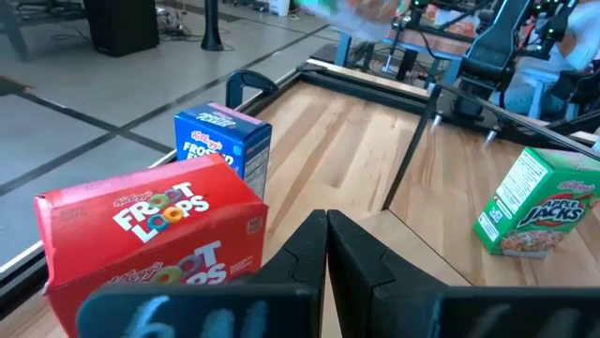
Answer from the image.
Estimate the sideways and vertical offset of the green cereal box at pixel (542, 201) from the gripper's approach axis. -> Right 229 millimeters, down 74 millimeters
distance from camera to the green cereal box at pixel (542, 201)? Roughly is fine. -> Roughly 300 millimeters
